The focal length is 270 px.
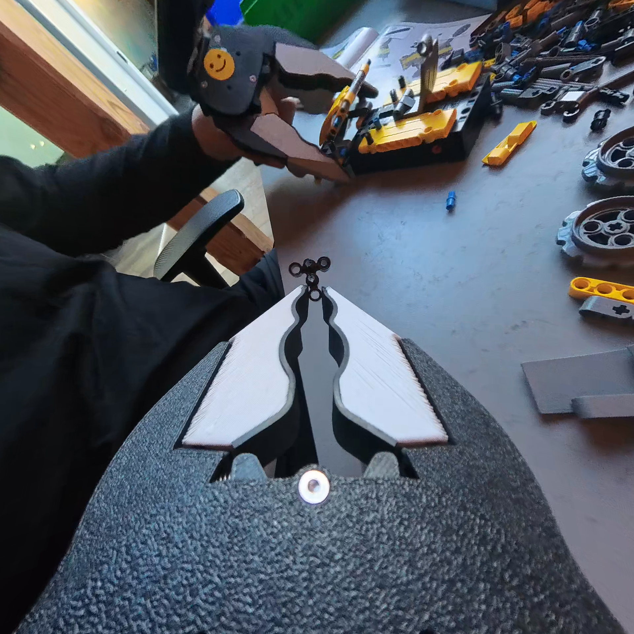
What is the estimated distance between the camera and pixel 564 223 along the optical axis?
0.458 ft

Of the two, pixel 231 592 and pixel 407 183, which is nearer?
pixel 231 592

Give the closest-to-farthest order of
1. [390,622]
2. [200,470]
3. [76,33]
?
[390,622], [200,470], [76,33]

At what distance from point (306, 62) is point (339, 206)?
0.13m

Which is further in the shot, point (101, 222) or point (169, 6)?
point (101, 222)

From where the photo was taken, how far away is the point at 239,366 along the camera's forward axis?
0.279ft

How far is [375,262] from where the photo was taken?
0.21 meters

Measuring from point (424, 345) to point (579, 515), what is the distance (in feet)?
0.29

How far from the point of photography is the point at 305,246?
263mm

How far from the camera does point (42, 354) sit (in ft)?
0.67

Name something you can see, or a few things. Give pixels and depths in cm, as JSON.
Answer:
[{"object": "model", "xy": [411, 133], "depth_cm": 20.1}, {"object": "yellow beam", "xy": [509, 144], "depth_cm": 18.4}, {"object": "blue pin", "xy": [450, 200], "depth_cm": 18.8}, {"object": "chair armrest", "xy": [202, 226], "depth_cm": 48.1}, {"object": "grey panel", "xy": [576, 380], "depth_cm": 11.5}]

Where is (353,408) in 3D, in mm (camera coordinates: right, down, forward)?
(10, 25, 72)

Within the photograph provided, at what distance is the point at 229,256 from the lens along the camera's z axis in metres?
1.17

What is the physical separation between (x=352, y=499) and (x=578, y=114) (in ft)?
0.84

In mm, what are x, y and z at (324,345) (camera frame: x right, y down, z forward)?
(6, 21, 200)

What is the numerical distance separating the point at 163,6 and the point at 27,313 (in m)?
0.24

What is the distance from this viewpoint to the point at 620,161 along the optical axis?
5.32 inches

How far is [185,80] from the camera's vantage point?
22.8cm
